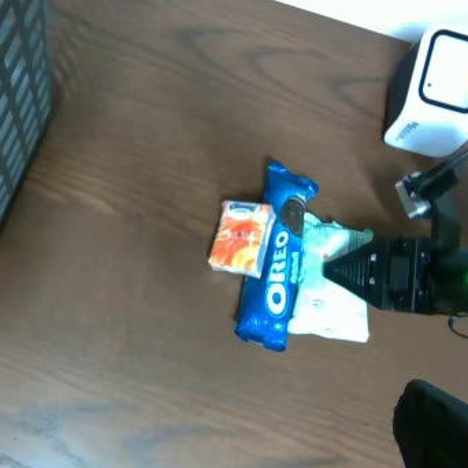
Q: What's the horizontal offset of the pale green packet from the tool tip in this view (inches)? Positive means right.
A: 5.8
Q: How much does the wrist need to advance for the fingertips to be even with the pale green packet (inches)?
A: 11.8
